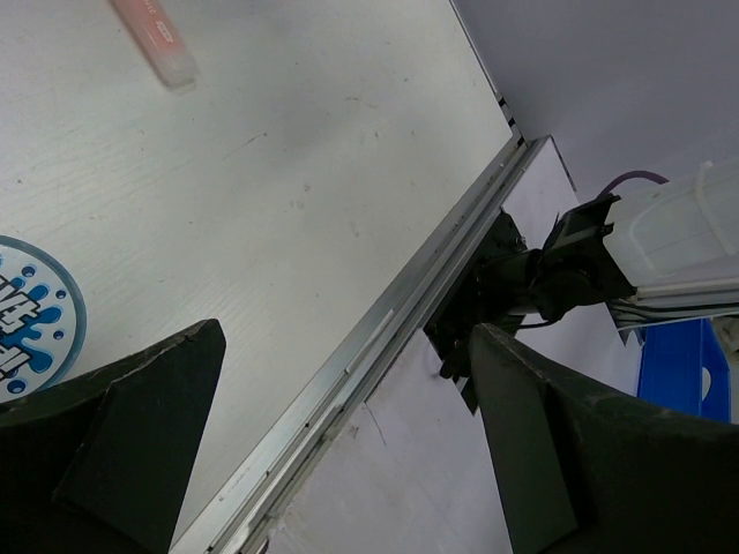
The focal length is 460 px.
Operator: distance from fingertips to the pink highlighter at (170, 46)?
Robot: around 23.4 centimetres
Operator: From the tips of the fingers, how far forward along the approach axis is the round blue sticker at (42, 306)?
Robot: around 1.5 centimetres
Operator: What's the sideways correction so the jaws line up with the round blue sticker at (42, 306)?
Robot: left 11.2 centimetres
